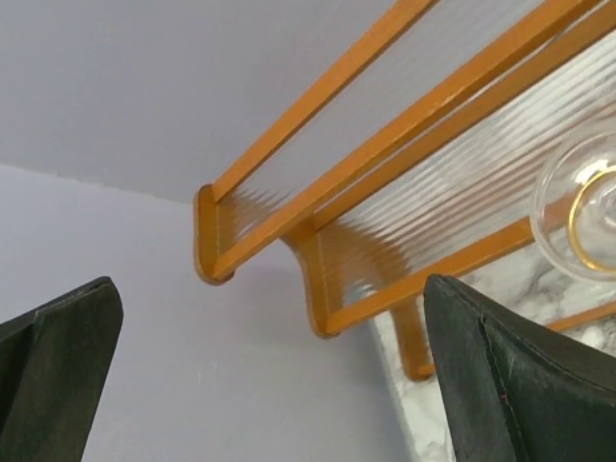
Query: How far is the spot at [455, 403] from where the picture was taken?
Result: 12.4 centimetres
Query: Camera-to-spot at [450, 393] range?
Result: 12.9 centimetres
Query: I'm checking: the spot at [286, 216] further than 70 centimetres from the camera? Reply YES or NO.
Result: NO
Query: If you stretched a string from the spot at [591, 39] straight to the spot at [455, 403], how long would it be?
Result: 36.9 centimetres
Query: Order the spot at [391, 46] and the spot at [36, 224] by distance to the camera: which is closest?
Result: The spot at [391, 46]
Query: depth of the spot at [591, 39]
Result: 39.0 centimetres
